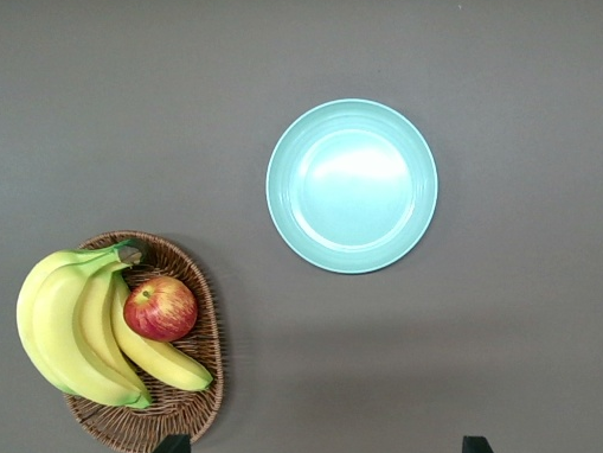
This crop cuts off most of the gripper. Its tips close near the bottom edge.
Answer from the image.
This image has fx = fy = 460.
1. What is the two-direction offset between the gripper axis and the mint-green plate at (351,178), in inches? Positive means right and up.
[+0.1, +5.5]
